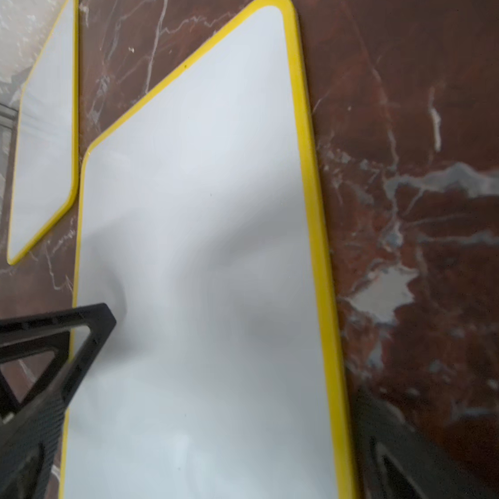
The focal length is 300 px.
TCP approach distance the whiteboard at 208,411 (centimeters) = 2.7
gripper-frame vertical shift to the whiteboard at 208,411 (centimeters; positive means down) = 4.2
